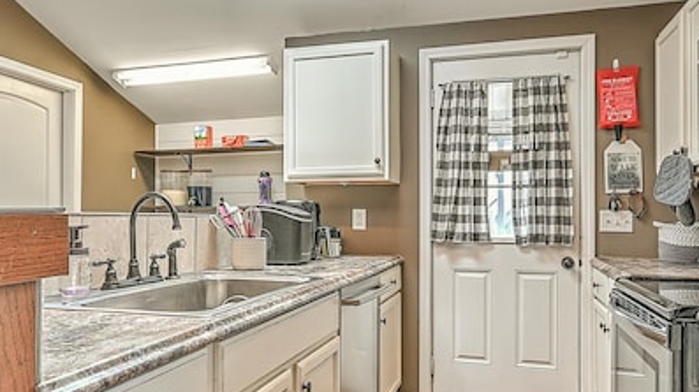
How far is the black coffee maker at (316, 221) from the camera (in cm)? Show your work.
Edge pixels: (277, 200), (315, 259)
Real size ≈ 37.7 cm
Apparent size = √((315 − 277)² + (259 − 200)²) = 70 px
Focal length ≈ 540 px
Distance from the camera = focal length × real size ÷ apparent size = 540 × 37.7 ÷ 70 = 290.8 cm
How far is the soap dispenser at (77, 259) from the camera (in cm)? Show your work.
Edge pixels: (85, 224), (73, 295)
Real size ≈ 21.4 cm
Apparent size = √((85 − 73)² + (295 − 224)²) = 72 px
Distance from the camera = focal length × real size ÷ apparent size = 540 × 21.4 ÷ 72 = 160.5 cm
